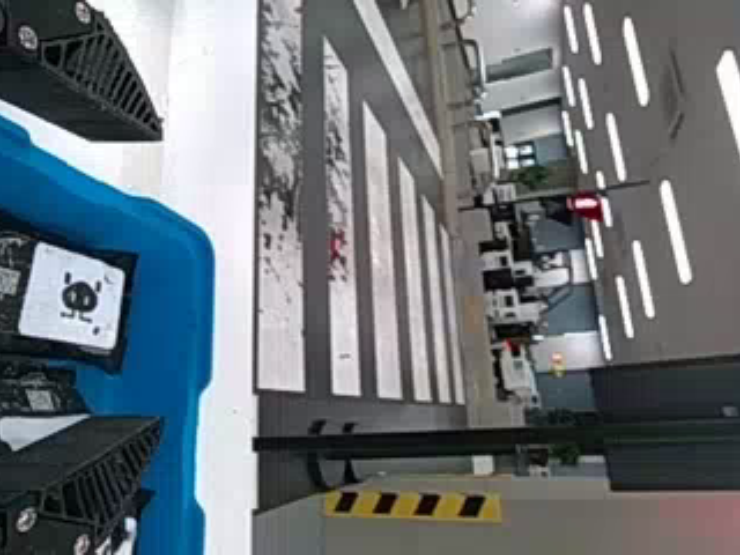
In the robot's view, is the visible label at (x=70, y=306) narrower than 1 in?

No.

which way should the black packet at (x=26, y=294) move sideways to be horizontally centered in the image? one word please.

right

Keeping the camera still, which direction would the visible label have to move to be centred left-to-right in the image? Answer left or right.

right

